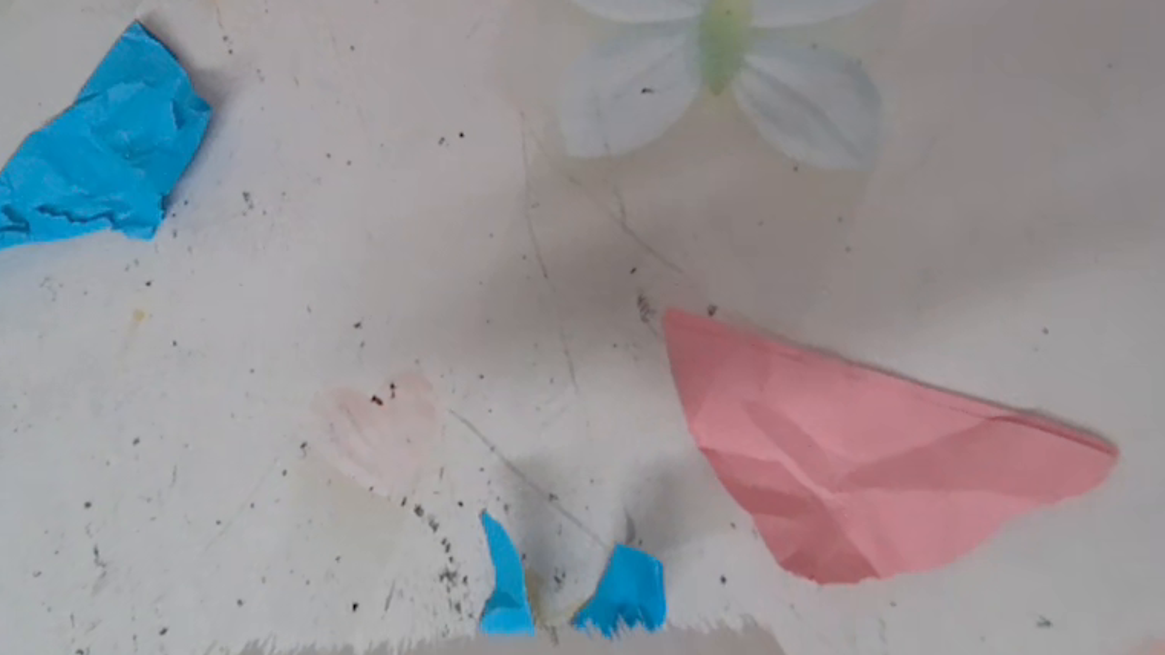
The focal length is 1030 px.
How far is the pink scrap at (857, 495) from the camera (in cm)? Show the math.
True size ≈ 5.0 cm
Edge pixels: (831, 583), (894, 375)
Size in pixels = √((894 - 831)² + (583 - 375)²) = 217 px
Distance = focal length × true size / size in pixels = 1030 × 5.0 / 217 = 23.7 cm
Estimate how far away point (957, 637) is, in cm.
23.9
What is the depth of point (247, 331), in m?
0.30
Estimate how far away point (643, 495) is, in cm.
26.3
